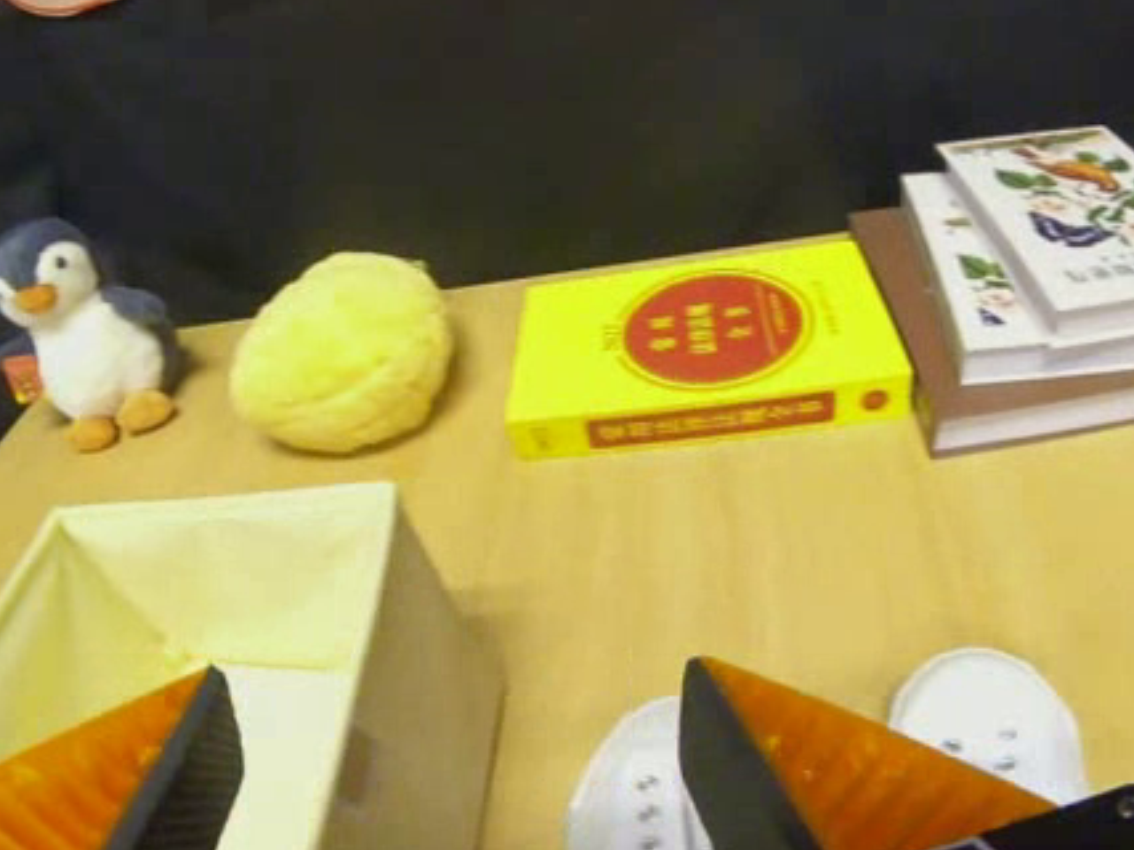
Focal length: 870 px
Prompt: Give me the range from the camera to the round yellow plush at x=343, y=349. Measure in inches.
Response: approx. 22.7 inches

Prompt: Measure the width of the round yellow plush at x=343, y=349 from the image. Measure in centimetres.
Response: approx. 14.3 centimetres

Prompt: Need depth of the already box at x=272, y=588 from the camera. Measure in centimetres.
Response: approx. 38.5 centimetres

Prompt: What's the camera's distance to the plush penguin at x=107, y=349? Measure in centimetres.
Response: approx. 70.9 centimetres

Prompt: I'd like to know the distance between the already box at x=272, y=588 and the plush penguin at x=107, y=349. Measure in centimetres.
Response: approx. 40.4 centimetres

